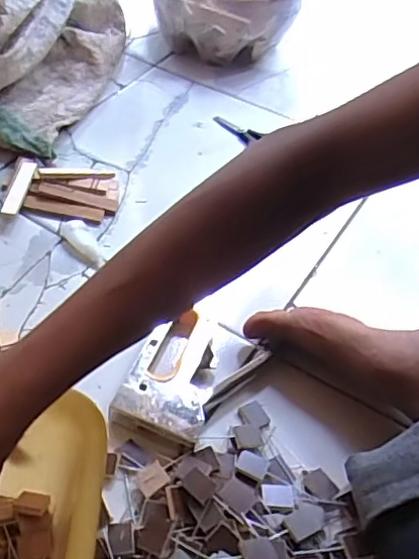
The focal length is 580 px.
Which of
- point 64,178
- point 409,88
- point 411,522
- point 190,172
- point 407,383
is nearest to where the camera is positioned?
point 409,88

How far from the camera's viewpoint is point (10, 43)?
699 mm

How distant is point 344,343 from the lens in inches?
20.84

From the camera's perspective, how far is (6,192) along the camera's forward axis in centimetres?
68.9

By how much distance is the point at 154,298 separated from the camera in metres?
0.359

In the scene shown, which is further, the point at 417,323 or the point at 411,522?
the point at 417,323

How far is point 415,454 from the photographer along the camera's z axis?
444mm

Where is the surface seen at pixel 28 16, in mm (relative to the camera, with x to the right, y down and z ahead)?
(-228, -331, 711)

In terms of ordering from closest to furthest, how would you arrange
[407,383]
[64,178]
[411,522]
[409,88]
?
[409,88] → [411,522] → [407,383] → [64,178]

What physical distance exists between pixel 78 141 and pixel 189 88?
22.1cm

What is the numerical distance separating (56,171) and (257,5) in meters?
0.431

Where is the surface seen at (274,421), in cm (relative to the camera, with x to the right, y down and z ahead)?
(5.5, 12.6, 53.2)

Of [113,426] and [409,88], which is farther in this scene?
[113,426]

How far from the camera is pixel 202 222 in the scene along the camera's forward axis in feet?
1.186

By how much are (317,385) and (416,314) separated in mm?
243

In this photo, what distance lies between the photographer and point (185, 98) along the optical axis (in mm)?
884

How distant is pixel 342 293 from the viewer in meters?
0.749

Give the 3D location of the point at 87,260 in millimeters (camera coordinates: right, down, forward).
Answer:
(-137, -21, 638)

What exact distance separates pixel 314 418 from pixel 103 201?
35.1 centimetres

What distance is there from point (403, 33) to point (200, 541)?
1.302 m

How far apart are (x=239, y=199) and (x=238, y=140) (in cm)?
49.0

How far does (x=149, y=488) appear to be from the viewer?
46.1 centimetres

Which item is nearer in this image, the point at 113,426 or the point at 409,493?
the point at 409,493
